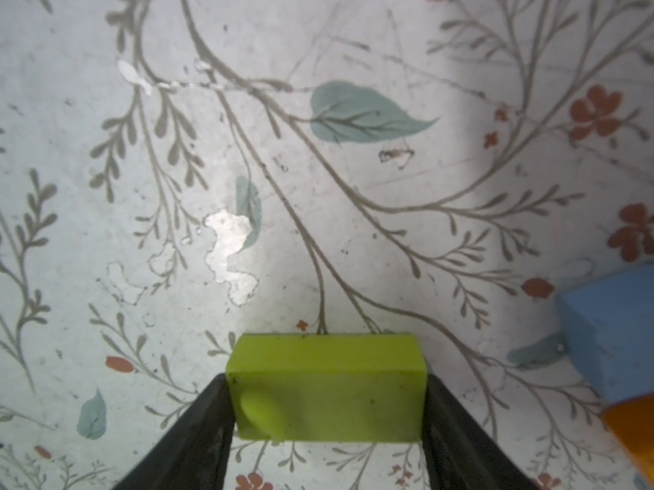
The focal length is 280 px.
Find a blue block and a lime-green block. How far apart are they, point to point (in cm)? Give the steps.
Blue block: at (650, 321), depth ~ 7.2 cm
Lime-green block: at (325, 388), depth ~ 8.5 cm
Difference across the image ~ 8.6 cm
Depth difference = 8.5 - 7.2 = 1.3 cm
Distance = sqrt(difference across the image**2 + depth difference**2) = sqrt(8.6**2 + 1.3**2) = 8.7 cm
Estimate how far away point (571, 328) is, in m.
0.09
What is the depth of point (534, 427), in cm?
10.6
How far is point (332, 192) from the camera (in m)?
0.08
